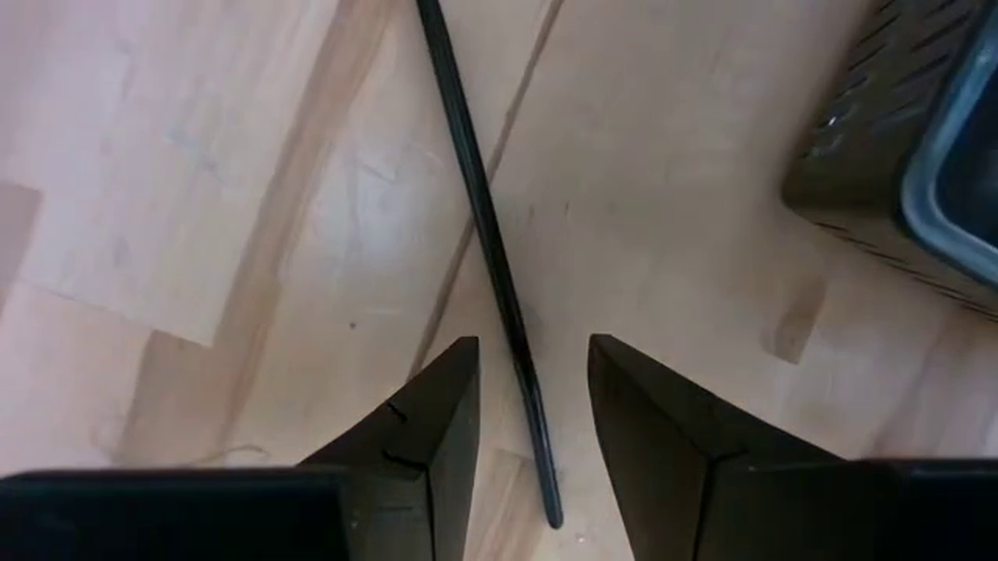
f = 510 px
### What lateral and vertical jog brings the TCP onto the line toward the thin black paintbrush at (487, 234)? A rough figure will do. Spell it out.
Left by one centimetre, up by two centimetres.

### Approach-axis distance from fingertips to the thin black paintbrush at (487, 234), please. A rough figure will do. Spell it out.
Two centimetres.

